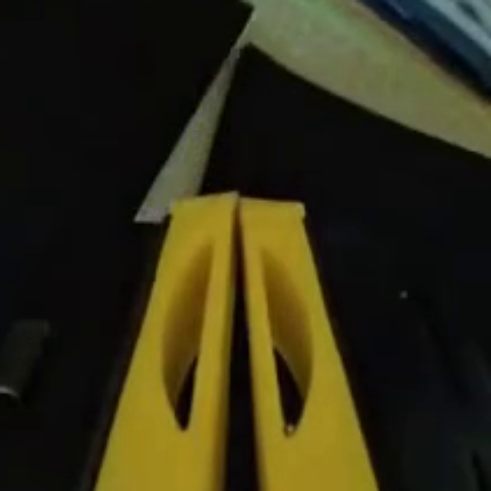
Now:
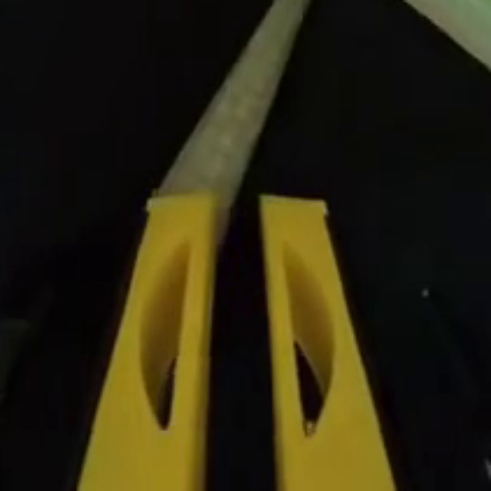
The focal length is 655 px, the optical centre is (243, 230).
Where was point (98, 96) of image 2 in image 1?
[95, 136]
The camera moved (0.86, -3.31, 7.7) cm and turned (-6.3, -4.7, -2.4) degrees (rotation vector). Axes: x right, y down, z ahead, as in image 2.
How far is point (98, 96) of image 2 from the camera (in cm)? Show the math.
Same point in image 1: (95, 136)
Lens distortion: small
Without the rotation = (95, 136) rotated by (6.3, 4.7, 2.4) degrees = (154, 58)
Shift in x = 154 − 98 = 56 px
Pixels from centre = 154 − 243 = -89 px
Depth = (focal length × move right − pixels from centre × move ahead) ÷ shift = (655 × 0.86 − (-89) × 7.7) ÷ 56 = (563.3 − (-685.3)) ÷ 56 = 1248.6 ÷ 56 = 22.3 cm
